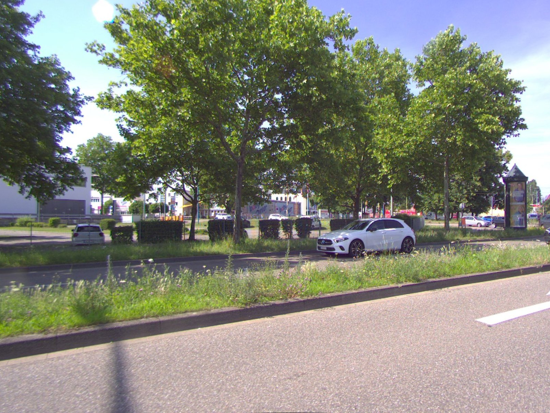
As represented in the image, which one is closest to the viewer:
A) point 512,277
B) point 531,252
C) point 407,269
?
point 407,269

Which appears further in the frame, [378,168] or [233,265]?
[378,168]

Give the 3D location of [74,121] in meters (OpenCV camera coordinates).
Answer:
(-13.12, -5.36, 23.02)

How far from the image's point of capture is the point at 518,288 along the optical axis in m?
6.05

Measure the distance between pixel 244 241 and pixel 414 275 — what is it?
9735mm

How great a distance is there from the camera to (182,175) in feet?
79.3

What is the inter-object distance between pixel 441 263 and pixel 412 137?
613 inches

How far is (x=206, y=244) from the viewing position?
14.5 meters

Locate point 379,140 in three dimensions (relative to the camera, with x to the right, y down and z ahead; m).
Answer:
(6.84, -4.10, 21.72)

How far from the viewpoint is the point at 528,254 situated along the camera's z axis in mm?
8635

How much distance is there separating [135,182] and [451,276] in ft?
69.3

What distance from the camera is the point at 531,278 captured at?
6.99 m

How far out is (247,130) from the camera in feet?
48.9

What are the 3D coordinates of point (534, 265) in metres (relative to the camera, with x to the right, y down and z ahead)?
(6.50, 1.41, 8.12)

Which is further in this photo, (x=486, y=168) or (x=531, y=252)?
(x=486, y=168)

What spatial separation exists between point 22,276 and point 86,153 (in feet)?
243

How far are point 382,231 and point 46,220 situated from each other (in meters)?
60.0

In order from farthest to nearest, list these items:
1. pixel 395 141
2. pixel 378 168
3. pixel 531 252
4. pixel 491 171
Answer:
1. pixel 491 171
2. pixel 378 168
3. pixel 395 141
4. pixel 531 252

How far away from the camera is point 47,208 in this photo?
211 feet

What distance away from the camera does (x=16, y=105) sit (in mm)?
16647

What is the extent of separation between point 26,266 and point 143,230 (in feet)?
34.0

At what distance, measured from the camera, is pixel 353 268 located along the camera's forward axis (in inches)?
237

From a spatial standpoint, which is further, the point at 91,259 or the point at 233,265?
the point at 91,259
